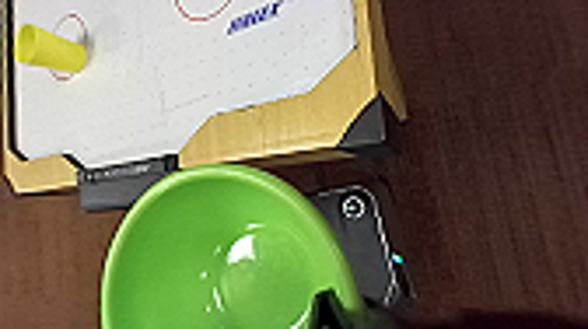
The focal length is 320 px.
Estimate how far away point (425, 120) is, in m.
1.01
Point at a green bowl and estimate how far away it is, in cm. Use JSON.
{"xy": [229, 264], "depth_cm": 18.3}
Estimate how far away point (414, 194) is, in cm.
101.7
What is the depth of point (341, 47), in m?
0.35
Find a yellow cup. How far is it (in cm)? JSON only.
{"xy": [50, 47], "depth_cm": 52.7}
